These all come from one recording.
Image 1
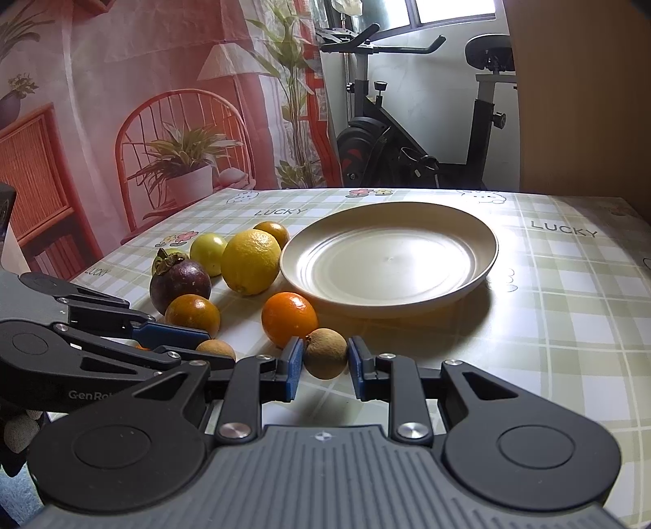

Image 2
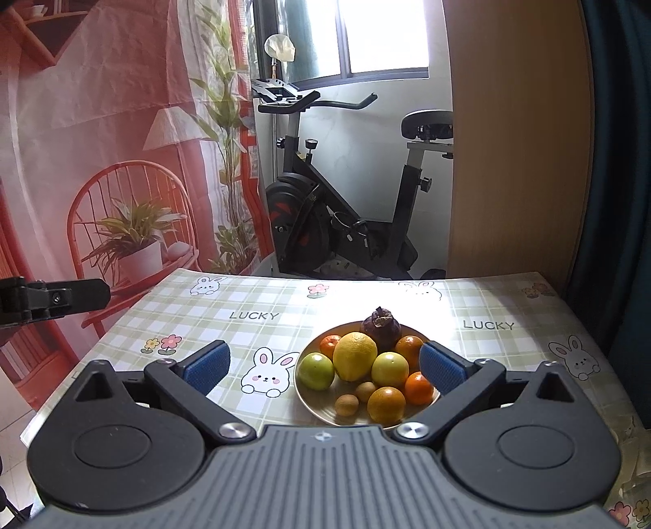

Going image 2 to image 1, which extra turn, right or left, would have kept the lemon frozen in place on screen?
Left.
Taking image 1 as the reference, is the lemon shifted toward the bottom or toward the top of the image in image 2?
Toward the bottom.
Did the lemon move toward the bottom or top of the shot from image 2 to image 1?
Top.
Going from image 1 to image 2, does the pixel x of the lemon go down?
No.
